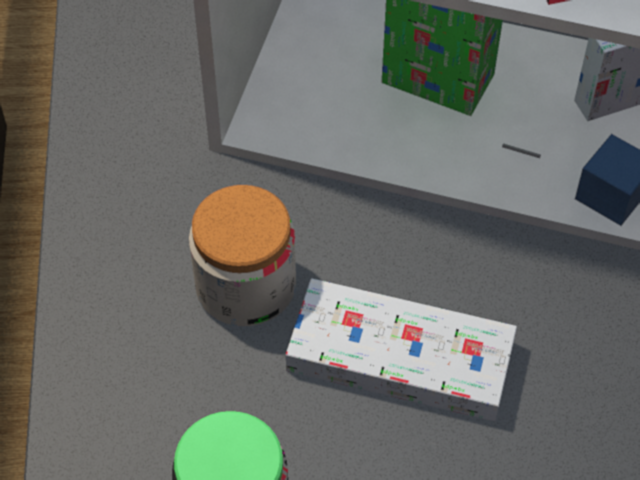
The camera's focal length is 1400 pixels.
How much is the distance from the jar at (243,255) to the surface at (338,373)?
5.0 inches
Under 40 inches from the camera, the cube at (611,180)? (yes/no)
no
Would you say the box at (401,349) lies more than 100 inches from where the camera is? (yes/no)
no
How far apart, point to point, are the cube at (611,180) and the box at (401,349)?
9.4 inches
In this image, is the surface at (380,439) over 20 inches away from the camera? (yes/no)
yes
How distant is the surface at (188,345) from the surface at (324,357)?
4.8 inches
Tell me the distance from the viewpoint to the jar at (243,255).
44.1 inches
